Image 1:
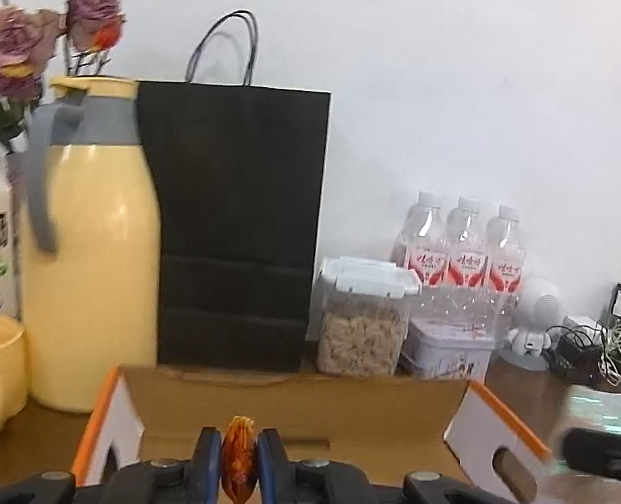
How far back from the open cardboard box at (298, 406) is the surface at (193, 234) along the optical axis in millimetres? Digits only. 137
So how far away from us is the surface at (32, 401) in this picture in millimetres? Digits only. 423
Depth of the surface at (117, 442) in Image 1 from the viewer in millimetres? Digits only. 327
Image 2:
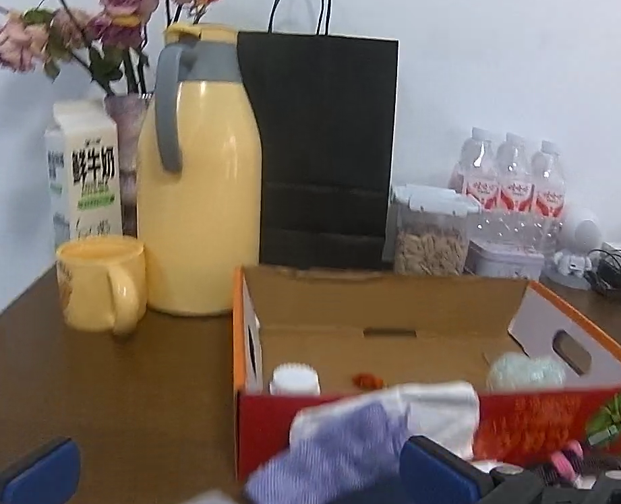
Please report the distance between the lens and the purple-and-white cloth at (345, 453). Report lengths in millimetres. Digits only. 266
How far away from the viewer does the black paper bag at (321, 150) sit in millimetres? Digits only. 642
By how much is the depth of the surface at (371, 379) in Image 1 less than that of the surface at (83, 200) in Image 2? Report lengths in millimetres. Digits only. 127
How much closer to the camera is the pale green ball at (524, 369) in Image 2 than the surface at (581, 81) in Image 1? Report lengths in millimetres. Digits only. 333
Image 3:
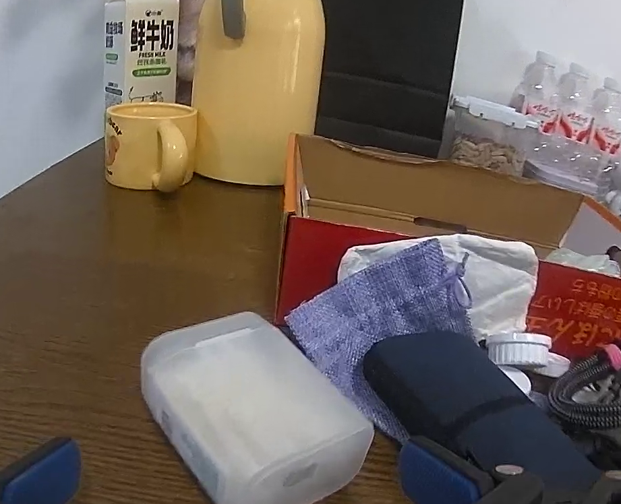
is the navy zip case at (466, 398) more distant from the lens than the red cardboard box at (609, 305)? No.
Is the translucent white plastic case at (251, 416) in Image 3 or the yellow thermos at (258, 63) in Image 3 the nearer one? translucent white plastic case
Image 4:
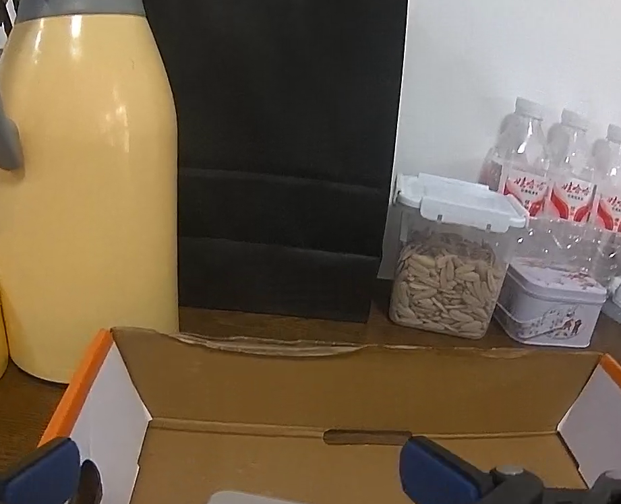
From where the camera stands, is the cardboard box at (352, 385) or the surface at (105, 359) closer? surface at (105, 359)
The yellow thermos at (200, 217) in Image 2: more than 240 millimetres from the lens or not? Yes.
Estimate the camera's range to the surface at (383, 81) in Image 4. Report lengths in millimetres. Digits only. 392
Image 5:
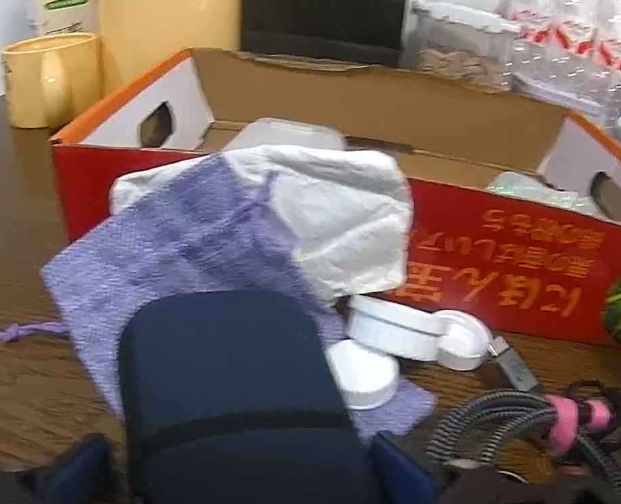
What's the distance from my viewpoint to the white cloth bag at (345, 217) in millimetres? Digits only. 185
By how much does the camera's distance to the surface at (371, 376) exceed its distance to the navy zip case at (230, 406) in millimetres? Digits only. 44
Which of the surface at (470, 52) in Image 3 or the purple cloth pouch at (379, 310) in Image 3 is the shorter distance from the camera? purple cloth pouch at (379, 310) in Image 3
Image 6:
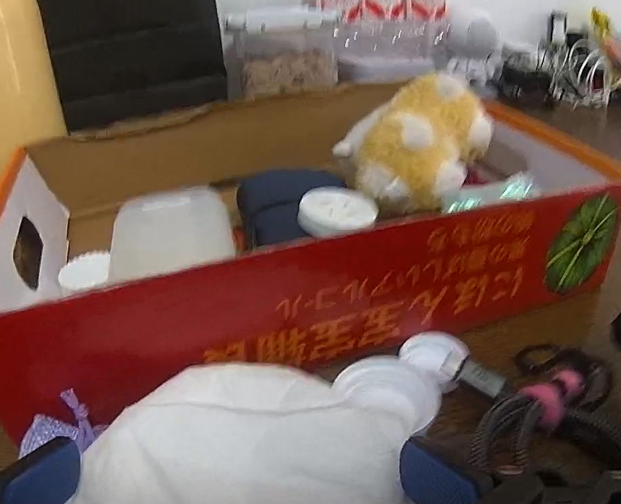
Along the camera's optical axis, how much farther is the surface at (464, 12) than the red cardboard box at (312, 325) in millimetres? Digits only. 438
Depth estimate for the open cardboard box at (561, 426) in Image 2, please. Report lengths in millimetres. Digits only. 314
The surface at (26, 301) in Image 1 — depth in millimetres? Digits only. 412
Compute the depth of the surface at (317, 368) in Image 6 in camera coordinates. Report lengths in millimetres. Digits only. 206
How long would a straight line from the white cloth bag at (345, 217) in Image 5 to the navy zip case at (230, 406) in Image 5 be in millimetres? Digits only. 83
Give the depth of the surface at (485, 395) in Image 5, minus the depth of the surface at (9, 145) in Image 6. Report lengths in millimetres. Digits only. -188
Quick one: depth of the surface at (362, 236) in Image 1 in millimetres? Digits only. 696
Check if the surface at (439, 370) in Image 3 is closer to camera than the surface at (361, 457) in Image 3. No.
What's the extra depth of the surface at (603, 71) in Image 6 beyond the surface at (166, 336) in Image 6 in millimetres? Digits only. 510
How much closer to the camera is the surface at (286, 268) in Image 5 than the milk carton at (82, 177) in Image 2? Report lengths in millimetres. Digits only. 365
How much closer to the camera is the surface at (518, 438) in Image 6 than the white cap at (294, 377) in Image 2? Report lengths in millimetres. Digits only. 236
